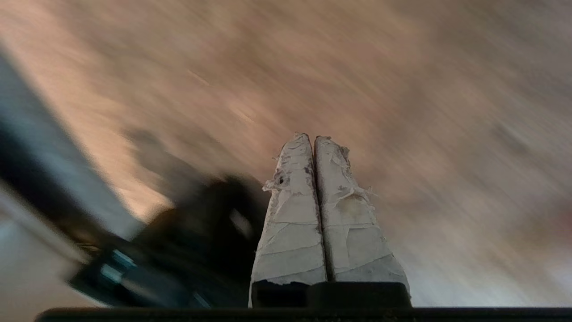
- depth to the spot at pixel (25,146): 79 cm
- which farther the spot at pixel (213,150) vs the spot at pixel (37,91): the spot at pixel (37,91)
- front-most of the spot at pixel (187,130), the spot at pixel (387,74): the spot at pixel (387,74)
